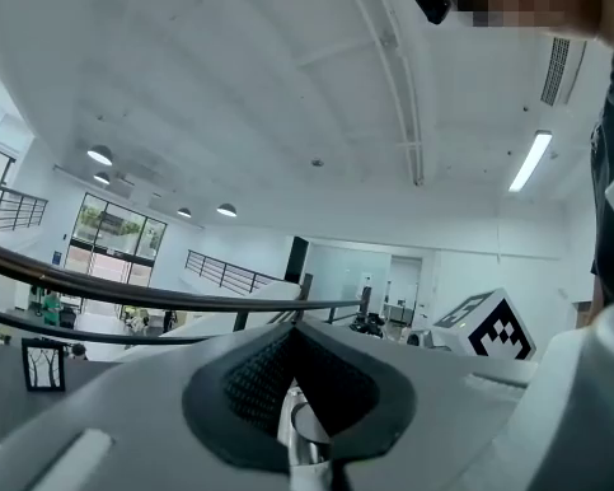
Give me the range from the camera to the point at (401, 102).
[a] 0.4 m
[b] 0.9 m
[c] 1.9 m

c

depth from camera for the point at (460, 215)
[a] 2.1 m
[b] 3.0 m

b

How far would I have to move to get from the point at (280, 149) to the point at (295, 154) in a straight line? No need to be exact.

0.3 m

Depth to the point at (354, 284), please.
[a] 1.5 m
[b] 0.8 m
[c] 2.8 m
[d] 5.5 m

d

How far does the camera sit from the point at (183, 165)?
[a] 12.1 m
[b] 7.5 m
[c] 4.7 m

c

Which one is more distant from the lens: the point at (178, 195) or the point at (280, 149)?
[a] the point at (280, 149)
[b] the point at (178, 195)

b

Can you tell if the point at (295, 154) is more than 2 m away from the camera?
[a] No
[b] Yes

b

